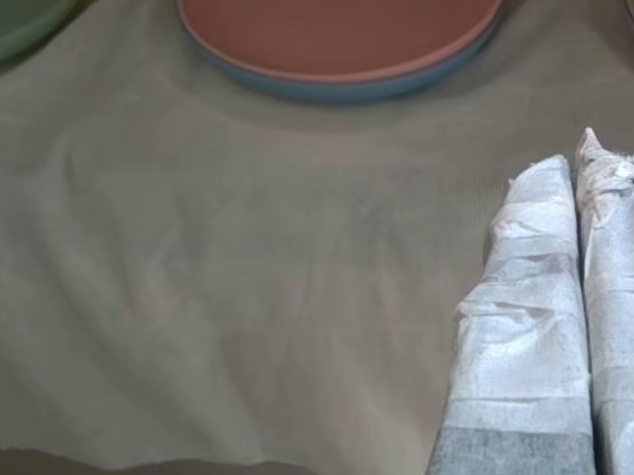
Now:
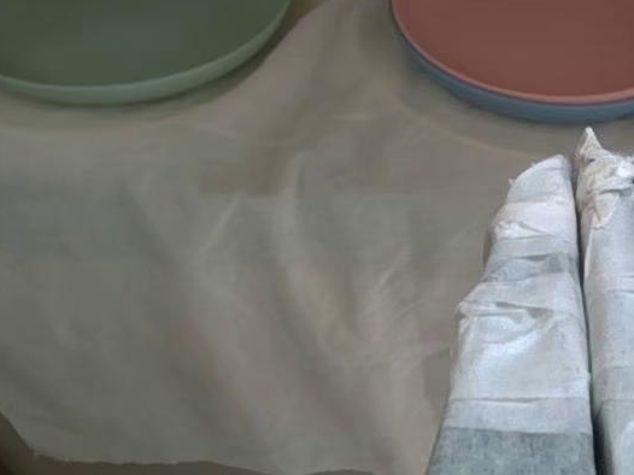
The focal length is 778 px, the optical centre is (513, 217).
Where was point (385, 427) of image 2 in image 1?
[189, 408]
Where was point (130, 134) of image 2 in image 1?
out of view
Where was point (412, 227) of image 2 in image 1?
[179, 206]
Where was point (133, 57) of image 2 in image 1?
out of view
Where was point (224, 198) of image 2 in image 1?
out of view
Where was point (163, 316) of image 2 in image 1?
out of view
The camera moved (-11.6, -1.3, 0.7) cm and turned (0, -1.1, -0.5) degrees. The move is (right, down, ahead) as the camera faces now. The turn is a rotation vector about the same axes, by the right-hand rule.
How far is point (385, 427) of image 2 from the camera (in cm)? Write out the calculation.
Same point in image 1: (189, 408)
Lens distortion: small
Without the rotation = (189, 408) rotated by (0, 1.1, 0.5) degrees = (205, 404)
Disparity in x = 205 - 385 = -180 px
Pixels from centre = 205 - 513 = -308 px
Depth = (focal length · move right - pixels from centre · move ahead) / disparity = (778 · (-11.6) - (-308) · 0.7) / (-180) = (-9024.8 - (-215.6)) / (-180) = -8809.2 / (-180) = 48.9 cm
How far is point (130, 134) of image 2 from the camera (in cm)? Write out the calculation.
Same point in image 1: out of view, so can't triangulate
Depth by eye ≈ 39.7 cm
